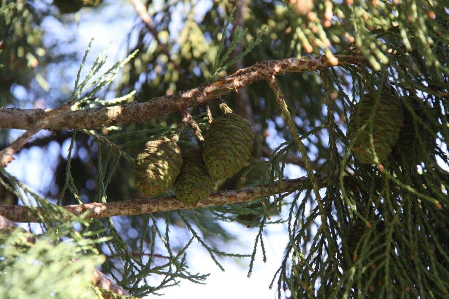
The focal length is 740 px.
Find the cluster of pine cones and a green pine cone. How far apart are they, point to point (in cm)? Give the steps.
Cluster of pine cones: at (195, 162), depth ≈ 66.0 cm
Green pine cone: at (379, 125), depth ≈ 61.7 cm
Gap in the image plane ≈ 15.7 cm
Depth gap = 66.0 - 61.7 = 4.3 cm
Straight-line distance = √(gap in the image plane² + depth gap²) = √(15.7² + 4.3²) = 16.3 cm
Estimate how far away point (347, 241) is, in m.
0.645
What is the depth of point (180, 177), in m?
0.650
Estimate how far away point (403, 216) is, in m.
0.622
